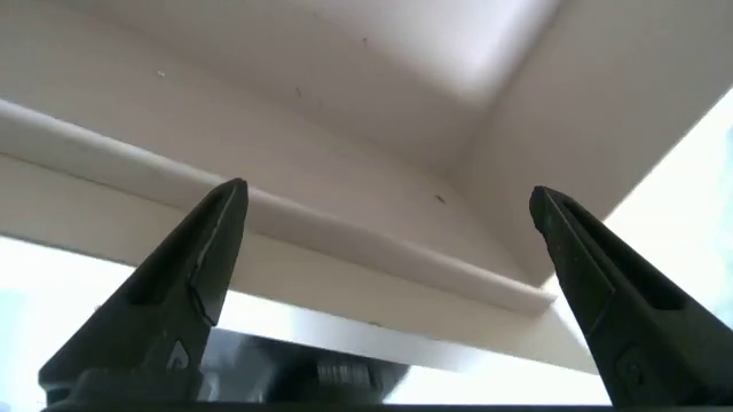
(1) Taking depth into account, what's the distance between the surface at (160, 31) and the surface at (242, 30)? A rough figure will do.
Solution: ~47 mm
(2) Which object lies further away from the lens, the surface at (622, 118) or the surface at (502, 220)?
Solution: the surface at (502, 220)
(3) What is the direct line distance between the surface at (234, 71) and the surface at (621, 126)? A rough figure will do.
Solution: ~221 mm
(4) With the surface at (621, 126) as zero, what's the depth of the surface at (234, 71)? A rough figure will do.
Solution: ~56 mm
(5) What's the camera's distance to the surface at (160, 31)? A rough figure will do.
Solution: ~220 mm
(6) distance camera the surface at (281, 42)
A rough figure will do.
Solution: ~234 mm
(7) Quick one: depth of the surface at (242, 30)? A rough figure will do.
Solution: ~227 mm
